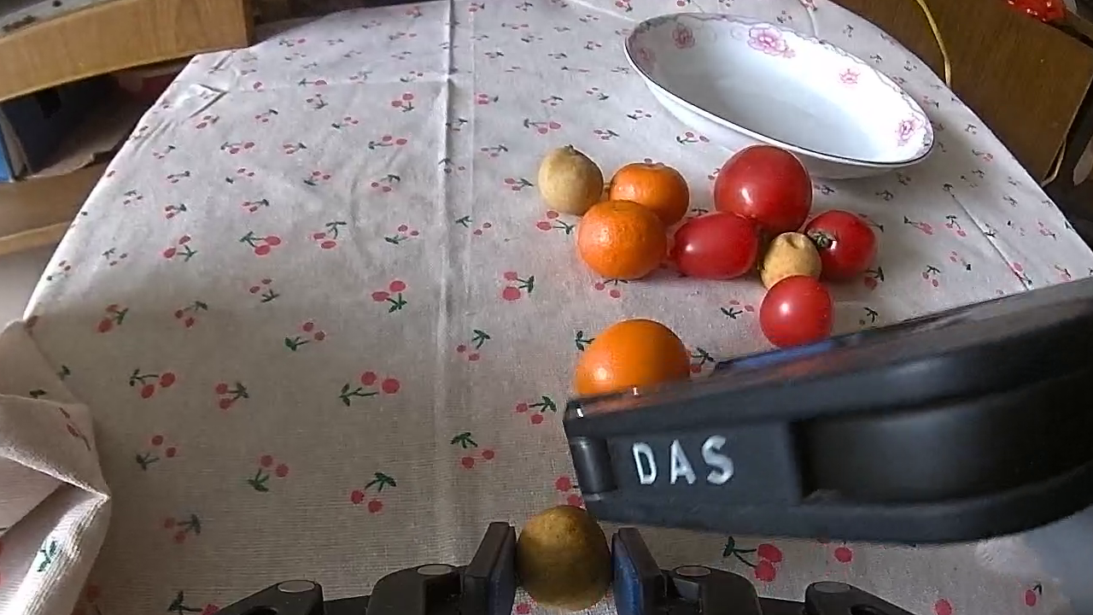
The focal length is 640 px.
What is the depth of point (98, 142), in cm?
50.0
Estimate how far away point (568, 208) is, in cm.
25.3
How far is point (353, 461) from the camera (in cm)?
18.0
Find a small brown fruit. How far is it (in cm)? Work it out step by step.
Location: (564, 557)
Endpoints: (561, 505), (567, 611)
Size in pixels = √((567 - 561)² + (611 - 505)²) = 106 px
Physical size ≈ 2.5 cm
Distance = focal length · physical size / size in pixels = 640 · 2.5 / 106 = 15.1 cm
